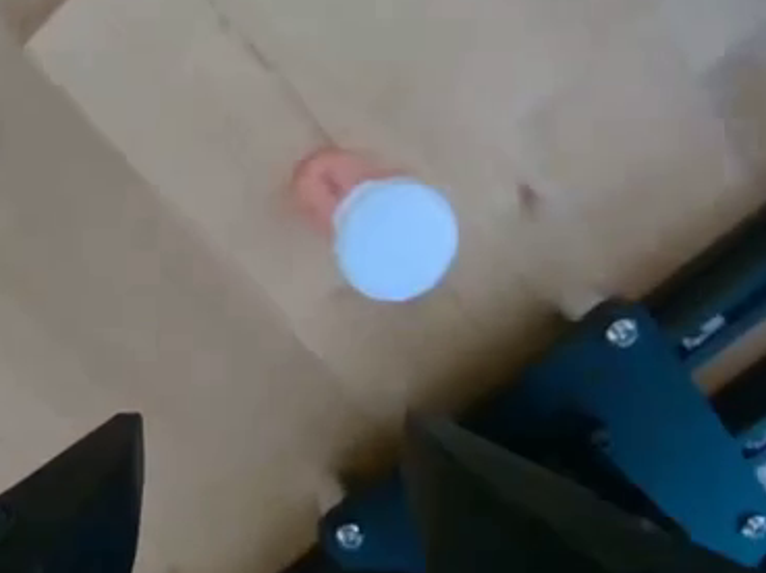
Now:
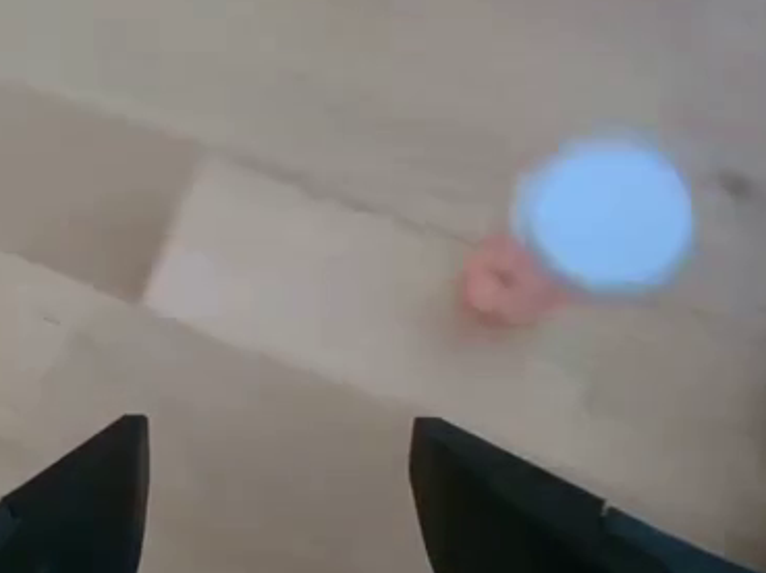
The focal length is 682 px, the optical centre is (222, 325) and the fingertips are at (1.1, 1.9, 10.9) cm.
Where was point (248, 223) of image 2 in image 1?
[152, 20]
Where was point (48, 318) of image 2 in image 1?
out of view
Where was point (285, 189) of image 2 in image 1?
out of view
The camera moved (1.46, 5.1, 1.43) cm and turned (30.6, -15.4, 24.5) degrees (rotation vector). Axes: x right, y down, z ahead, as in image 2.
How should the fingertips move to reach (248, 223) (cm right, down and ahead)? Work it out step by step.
Match in image 1: (152, 20)
Lens distortion: small
Corrected for the turn = (152, 20) rotated by (-30.6, 15.4, -24.5) degrees = (298, 408)
Parallax in y = 408 - 223 = 185 px
Pixels from centre = 408 - 325 = 83 px
Depth = (focal length * move down - pixels from centre * move ahead) / parallax = (682 * 5.1 - 83 * 1.43) / 185 = (3478.2 - 118.69) / 185 = 3359.51 / 185 = 18.2 cm
Right of the camera = (x - centre x) * depth / focal length = (248 - 222) * 18.2 / 682 = 0.7 cm
Down from the camera = (y - centre y) * depth / focal length = (223 - 325) * 18.2 / 682 = -2.7 cm
From the fingertips = (right, down, depth) - fingertips = (0.7, -2.7, 18.2) - (1.1, 1.9, 10.9) = (-0.4, -4.6, 7.3) cm
Between the fingers? no
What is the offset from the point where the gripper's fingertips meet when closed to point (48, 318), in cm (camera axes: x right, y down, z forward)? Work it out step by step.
Match in image 1: out of view, so can't triangulate
Estimated depth: about 18.8 cm
Right of the camera = (x - centre x) * depth / focal length = (48 - 222) * 18.8 / 682 = -4.8 cm
Down from the camera = (y - centre y) * depth / focal length = (318 - 325) * 18.8 / 682 = -0.2 cm
From the fingertips = (right, down, depth) - fingertips = (-4.8, -0.2, 18.8) - (1.1, 1.9, 10.9) = (-5.9, -2.1, 7.9) cm
Between the fingers? no
